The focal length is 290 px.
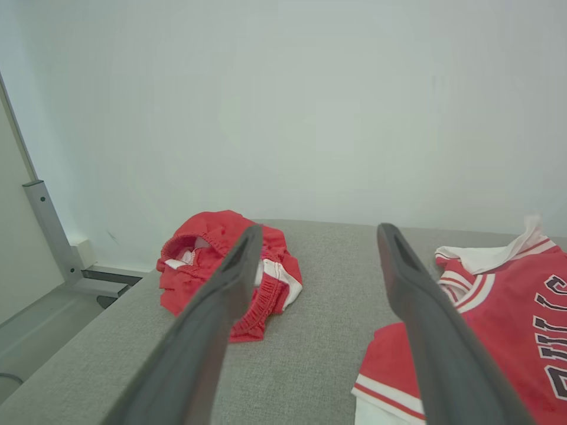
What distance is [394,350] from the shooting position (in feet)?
0.755

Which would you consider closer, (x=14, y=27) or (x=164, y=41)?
(x=164, y=41)

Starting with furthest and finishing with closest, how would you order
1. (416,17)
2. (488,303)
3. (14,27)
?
(14,27) → (416,17) → (488,303)

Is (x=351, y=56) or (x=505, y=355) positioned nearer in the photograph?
(x=505, y=355)

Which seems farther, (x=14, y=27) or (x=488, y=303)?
(x=14, y=27)

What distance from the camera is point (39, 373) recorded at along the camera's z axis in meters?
0.282

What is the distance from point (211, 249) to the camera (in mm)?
374

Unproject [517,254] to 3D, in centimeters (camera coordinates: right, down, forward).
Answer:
(29.8, 5.3, 32.8)

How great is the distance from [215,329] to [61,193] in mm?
1054

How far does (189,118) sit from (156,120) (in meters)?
0.091

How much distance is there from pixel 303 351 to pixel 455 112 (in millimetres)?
539

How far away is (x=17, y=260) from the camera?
0.757 metres

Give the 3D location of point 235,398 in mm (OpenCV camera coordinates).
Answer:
(-39, 151, 228)

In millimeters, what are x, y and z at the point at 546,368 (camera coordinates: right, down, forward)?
(210, 126, 195)

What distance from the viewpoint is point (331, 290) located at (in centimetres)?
32.6

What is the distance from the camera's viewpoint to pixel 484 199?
0.574 metres

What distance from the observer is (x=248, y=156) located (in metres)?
0.696

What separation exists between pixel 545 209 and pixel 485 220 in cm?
12.2

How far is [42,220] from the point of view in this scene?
2.633ft

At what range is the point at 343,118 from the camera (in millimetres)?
606

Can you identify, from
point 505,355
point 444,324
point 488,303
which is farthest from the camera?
point 488,303

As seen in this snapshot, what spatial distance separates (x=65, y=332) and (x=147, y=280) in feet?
2.206

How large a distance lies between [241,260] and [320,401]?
18.7 cm
